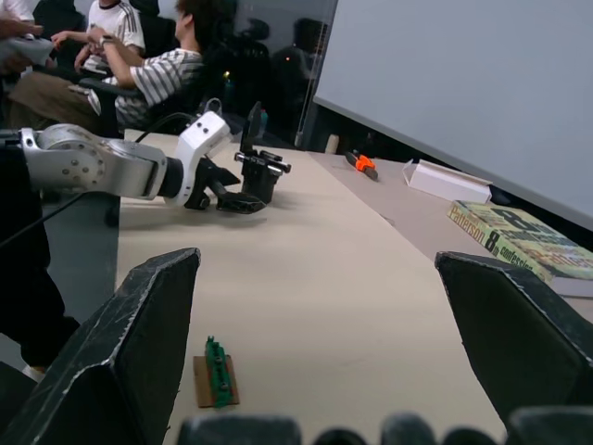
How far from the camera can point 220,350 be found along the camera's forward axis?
0.259 m

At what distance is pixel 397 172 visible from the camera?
891 mm

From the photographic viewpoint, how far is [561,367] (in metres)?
0.061

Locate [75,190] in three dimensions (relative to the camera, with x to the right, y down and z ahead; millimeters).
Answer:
(-223, -34, 359)

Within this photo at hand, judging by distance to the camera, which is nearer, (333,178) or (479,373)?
(479,373)

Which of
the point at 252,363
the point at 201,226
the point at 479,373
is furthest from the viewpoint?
the point at 201,226

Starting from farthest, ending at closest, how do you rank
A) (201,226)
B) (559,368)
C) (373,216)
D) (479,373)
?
(373,216) → (201,226) → (479,373) → (559,368)

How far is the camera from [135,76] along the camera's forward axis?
1494 mm

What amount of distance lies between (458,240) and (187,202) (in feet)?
1.376

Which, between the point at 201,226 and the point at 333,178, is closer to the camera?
the point at 201,226

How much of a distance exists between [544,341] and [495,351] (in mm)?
15

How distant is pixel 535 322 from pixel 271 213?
1.467 feet

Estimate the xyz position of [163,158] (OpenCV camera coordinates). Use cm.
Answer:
(-14.9, -7.3, 39.8)

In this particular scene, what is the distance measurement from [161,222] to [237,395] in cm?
24.5

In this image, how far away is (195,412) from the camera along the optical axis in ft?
0.718

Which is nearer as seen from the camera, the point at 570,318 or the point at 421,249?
the point at 570,318

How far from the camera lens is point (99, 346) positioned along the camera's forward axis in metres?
0.059

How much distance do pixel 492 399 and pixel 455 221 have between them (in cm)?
63.0

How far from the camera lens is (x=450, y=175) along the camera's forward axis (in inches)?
31.06

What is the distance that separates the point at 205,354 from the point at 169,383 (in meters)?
0.194

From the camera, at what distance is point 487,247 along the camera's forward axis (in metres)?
0.580

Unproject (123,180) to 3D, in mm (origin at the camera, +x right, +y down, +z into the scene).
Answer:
(-184, -46, 378)

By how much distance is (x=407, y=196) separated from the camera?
747 mm
